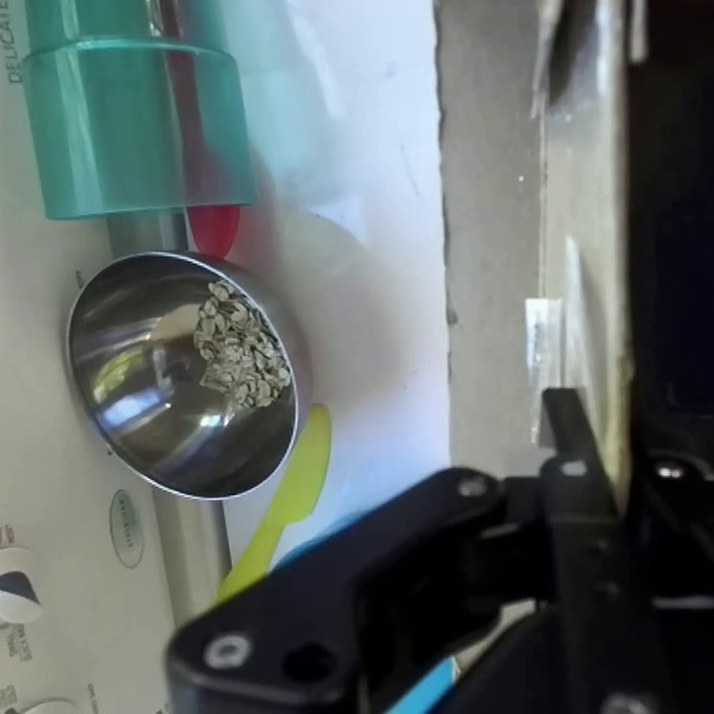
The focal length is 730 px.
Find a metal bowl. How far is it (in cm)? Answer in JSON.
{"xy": [206, 447], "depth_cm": 35.5}
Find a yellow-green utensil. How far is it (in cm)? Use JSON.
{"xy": [299, 489], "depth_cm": 40.5}
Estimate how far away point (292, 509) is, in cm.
41.0
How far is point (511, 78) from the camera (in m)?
0.312
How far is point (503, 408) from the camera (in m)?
0.364
